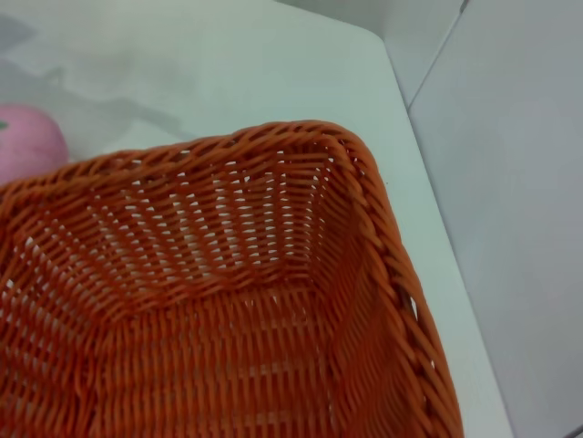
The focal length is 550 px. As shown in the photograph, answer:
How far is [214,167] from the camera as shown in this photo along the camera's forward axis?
289 mm

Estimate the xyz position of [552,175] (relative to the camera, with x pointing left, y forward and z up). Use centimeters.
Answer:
(-17.2, 37.6, 3.0)

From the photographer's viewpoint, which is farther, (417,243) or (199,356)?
(417,243)

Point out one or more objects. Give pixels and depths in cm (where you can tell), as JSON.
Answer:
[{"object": "peach", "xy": [27, 141]}, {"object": "basket", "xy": [228, 302], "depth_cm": 36.5}]

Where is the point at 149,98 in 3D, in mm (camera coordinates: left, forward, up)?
(134, 501, 110)

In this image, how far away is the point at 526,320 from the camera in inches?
14.85

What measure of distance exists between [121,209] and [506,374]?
0.282 metres

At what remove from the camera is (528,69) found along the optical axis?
0.424 m

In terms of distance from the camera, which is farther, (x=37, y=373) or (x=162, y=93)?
(x=162, y=93)

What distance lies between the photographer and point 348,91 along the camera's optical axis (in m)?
0.631

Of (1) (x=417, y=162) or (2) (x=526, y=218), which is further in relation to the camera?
(1) (x=417, y=162)

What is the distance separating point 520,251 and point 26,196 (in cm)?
31.9

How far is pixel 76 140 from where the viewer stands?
43.2cm

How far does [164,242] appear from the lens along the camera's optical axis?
0.323m

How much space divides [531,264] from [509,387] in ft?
0.283

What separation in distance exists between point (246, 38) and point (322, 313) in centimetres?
39.2

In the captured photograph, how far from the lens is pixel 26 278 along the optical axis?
283 mm

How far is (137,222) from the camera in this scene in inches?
11.98
